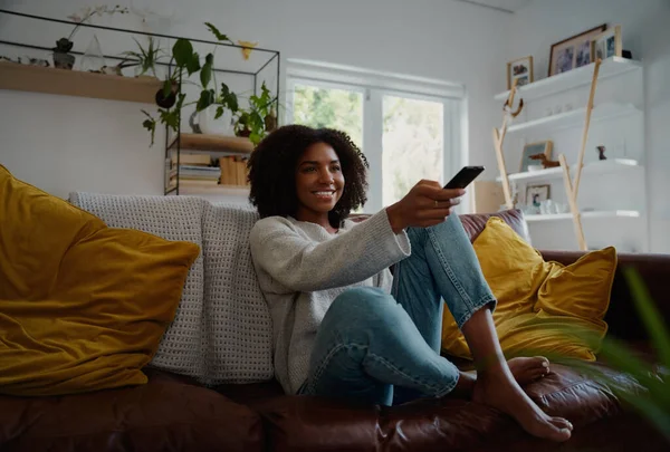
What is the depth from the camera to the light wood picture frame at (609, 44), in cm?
377.0
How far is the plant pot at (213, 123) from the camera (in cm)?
353.5
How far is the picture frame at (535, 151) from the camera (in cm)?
443.0
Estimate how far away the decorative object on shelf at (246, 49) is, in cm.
380.9
